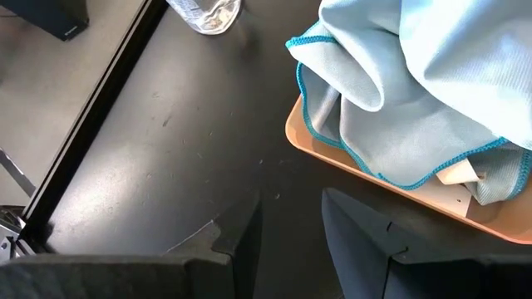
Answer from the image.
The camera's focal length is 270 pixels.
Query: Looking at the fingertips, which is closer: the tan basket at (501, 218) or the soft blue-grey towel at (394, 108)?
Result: The soft blue-grey towel
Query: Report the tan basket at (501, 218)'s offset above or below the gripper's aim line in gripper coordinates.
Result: Down: 4.9 cm
